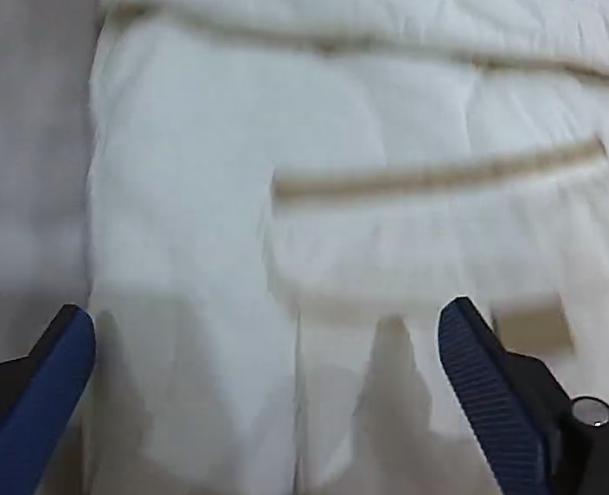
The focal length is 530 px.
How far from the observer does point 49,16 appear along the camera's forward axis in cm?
17.8

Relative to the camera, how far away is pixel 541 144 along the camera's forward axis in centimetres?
18.8

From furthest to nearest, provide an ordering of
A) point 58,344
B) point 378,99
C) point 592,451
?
1. point 378,99
2. point 58,344
3. point 592,451

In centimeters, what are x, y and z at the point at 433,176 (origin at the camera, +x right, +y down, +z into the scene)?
(4.2, -2.2, 16.8)

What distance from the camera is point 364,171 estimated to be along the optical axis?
0.162 metres

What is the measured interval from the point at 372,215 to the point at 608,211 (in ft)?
0.336

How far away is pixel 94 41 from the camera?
180 mm

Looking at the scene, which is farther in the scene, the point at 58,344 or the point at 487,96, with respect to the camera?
the point at 487,96

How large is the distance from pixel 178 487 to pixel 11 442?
0.051m

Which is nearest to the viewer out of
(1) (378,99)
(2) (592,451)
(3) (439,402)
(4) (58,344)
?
(2) (592,451)

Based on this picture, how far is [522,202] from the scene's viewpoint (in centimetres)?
17.5

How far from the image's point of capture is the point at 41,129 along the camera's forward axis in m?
0.159

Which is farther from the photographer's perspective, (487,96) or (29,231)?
(487,96)

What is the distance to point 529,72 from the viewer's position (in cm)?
20.1

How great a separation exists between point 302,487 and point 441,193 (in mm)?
99

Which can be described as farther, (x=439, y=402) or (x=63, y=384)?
(x=439, y=402)

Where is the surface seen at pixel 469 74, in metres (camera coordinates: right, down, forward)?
(0.064, -0.064, 0.188)

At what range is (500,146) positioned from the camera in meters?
0.181

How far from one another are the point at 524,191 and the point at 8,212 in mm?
172

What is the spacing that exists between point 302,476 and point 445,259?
0.251 ft

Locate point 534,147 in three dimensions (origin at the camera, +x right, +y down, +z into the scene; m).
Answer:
(0.087, -0.035, 0.186)

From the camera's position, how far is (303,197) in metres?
0.153
